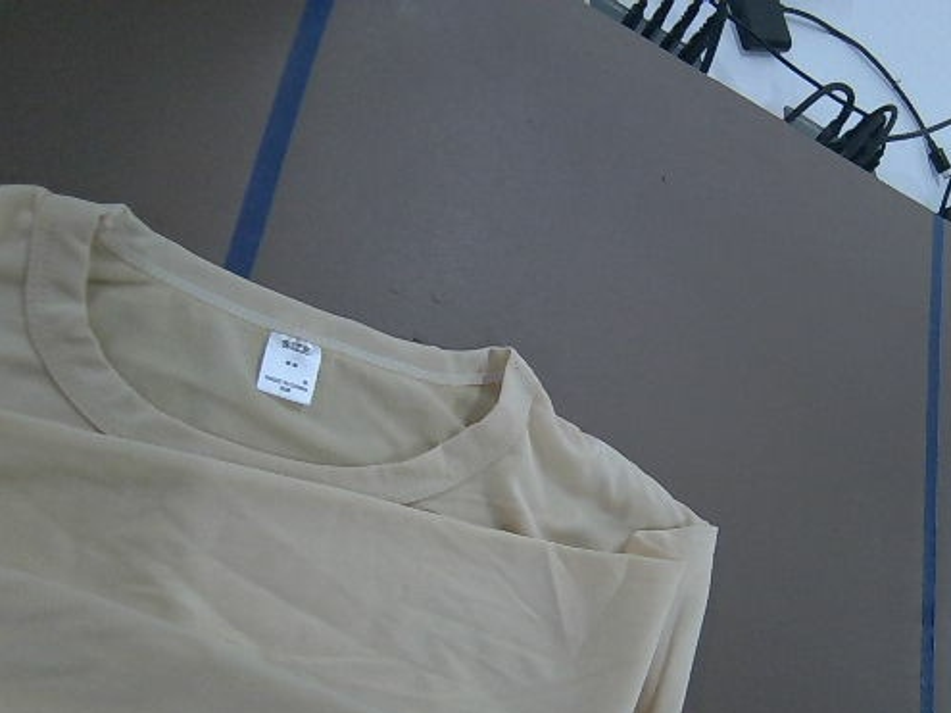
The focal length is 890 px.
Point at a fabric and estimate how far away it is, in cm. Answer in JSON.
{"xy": [337, 658], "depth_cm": 33.0}
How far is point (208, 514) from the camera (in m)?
0.316
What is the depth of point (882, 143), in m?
0.653
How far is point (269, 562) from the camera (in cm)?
32.4
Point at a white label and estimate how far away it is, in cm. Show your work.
Location: (289, 360)
Edges: (282, 396), (299, 339)
Apparent size = sqrt((299 - 282)^2 + (396 - 339)^2) = 59 px
Actual size: about 2.4 cm
Depth = focal length * actual size / apparent size = 890 * 2.4 / 59 = 36.2 cm
